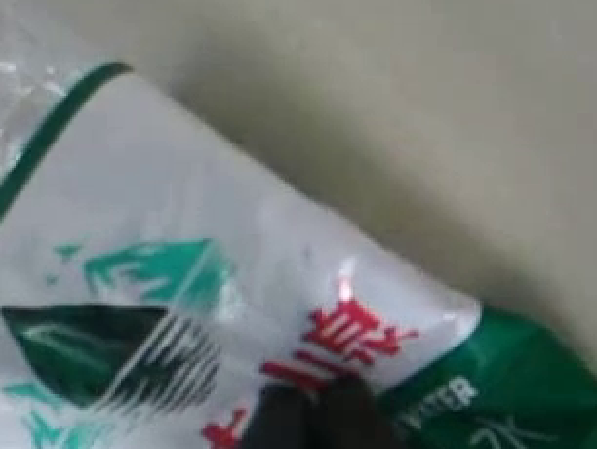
Estimate the distance from the camera to point (557,289). Use centimetres.
About 9.9 cm from the camera.

Measure the straight-line distance from point (557,289) to point (482,231). Use centimetres.
~1.0 cm

Can you tell how far point (447,145) is from the camera in centimetres?
Close to 10.0 cm.

Depth to point (482,231), please. Use centimetres.
It's roughly 10.1 cm from the lens.

What depth would a depth sensor at the camera report for point (564,211) in centimetres?
Depth: 9.5 cm.

Say the depth of point (521,213). Use centimetres.
The camera is 9.8 cm from point (521,213).

